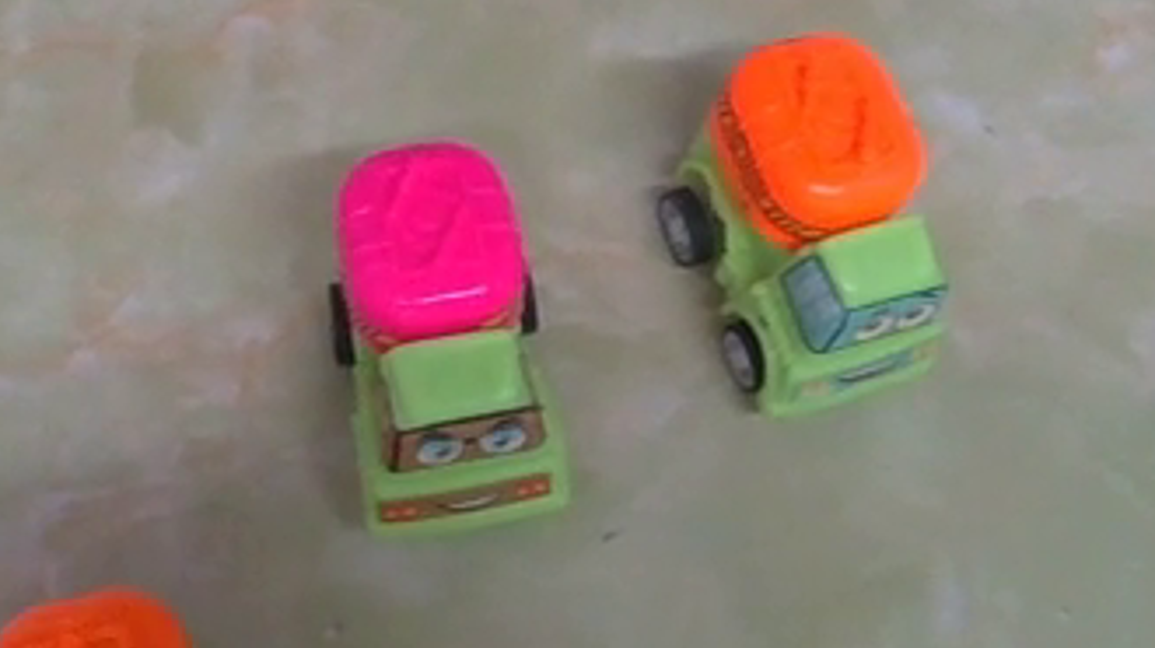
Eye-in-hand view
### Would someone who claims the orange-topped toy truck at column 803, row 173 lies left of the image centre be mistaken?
yes

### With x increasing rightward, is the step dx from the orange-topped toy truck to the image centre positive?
no

